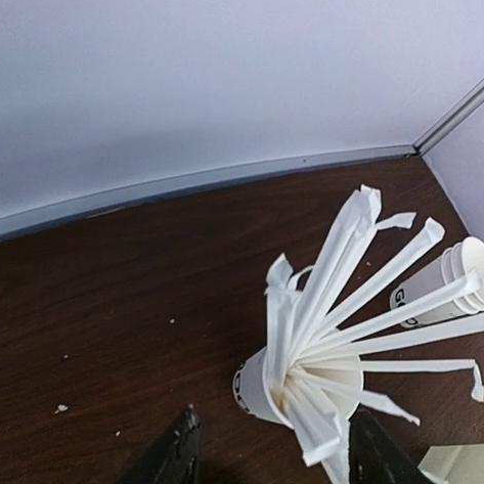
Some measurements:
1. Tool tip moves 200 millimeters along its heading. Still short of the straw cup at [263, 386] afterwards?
No
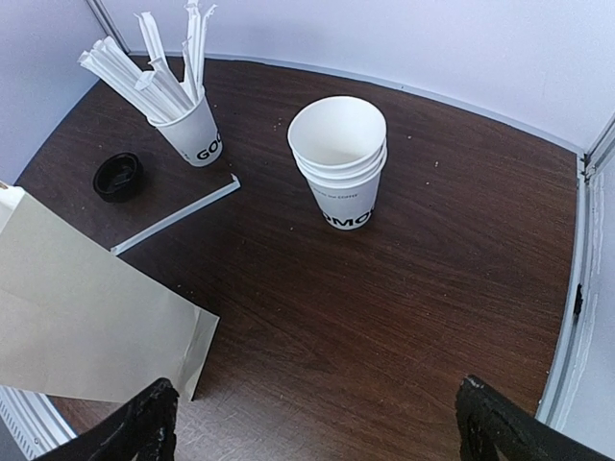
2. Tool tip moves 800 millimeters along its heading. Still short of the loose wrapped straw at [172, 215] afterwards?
No
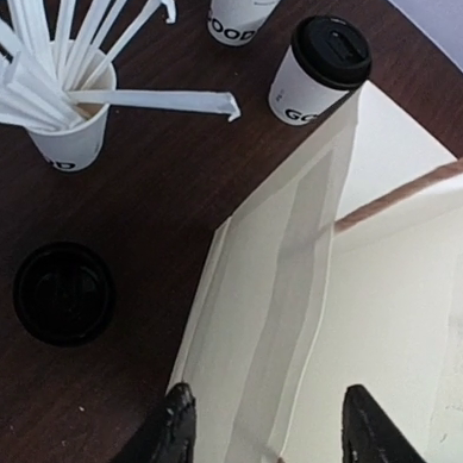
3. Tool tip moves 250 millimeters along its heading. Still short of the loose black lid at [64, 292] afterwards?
No
